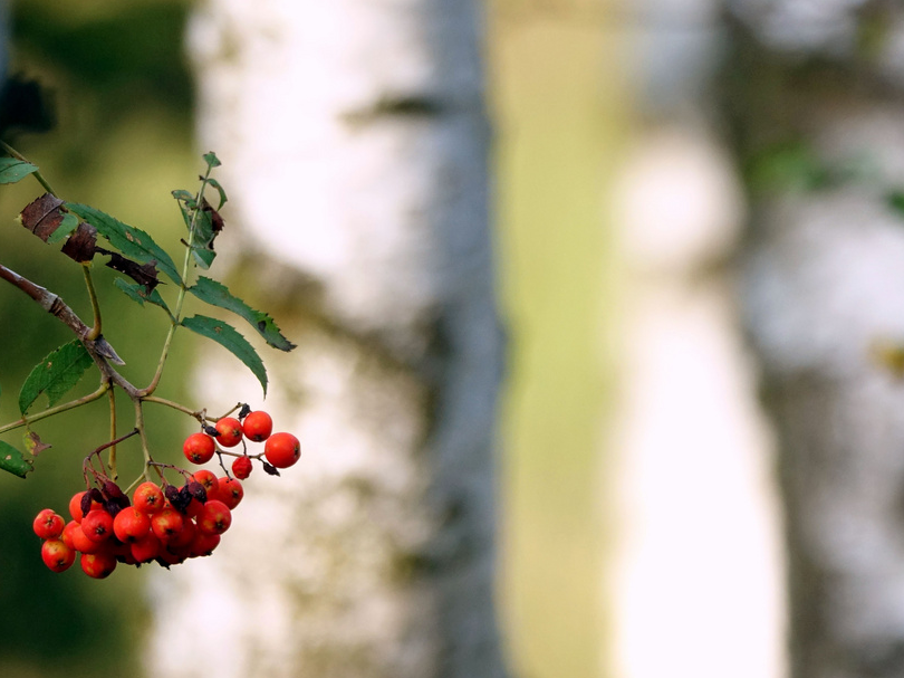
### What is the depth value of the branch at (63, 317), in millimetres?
443 mm.

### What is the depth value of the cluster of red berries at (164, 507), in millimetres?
471 mm.

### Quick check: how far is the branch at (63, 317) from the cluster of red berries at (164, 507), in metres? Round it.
The distance is about 0.06 m.

